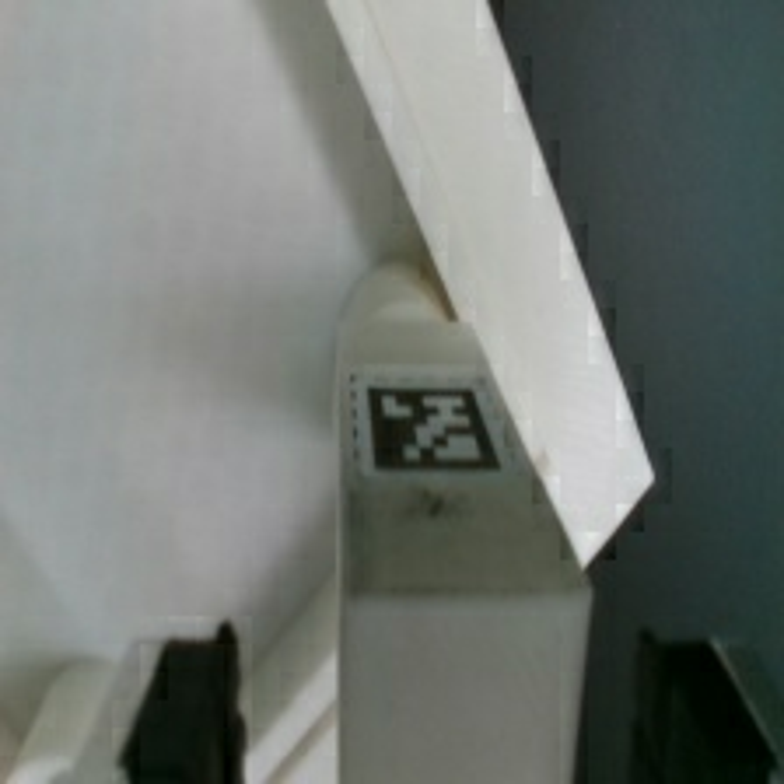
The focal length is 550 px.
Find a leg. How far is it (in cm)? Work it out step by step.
Location: (449, 526)
Edge pixels: (341, 525), (561, 525)
Size in pixels = 561 − 341 = 220 px
True size ≈ 3.0 cm
Distance from the camera = focal length × true size ÷ size in pixels = 550 × 3.0 ÷ 220 = 7.5 cm
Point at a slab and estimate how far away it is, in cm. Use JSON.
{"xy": [159, 281], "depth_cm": 14.6}
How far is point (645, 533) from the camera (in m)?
0.175
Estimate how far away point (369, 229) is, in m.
0.147
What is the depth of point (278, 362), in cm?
15.3
